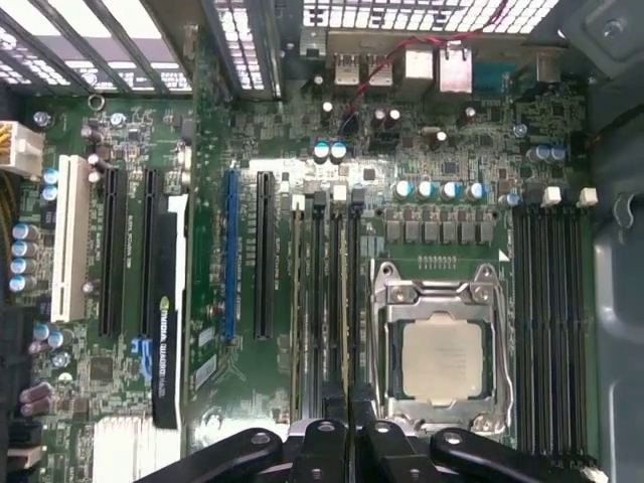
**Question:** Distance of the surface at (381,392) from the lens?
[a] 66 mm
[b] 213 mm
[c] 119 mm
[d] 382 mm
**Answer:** [b] 213 mm

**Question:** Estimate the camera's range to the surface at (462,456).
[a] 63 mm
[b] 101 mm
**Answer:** [b] 101 mm

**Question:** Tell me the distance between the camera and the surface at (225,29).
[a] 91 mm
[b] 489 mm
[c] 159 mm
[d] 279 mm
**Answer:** [c] 159 mm

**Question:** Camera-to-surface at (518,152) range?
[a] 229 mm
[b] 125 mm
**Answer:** [a] 229 mm

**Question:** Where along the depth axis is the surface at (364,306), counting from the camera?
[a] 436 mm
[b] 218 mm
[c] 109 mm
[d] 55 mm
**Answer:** [b] 218 mm

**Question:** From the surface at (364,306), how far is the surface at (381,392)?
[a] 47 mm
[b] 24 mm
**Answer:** [a] 47 mm

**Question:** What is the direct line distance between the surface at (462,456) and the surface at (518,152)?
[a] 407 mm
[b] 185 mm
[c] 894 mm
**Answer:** [b] 185 mm

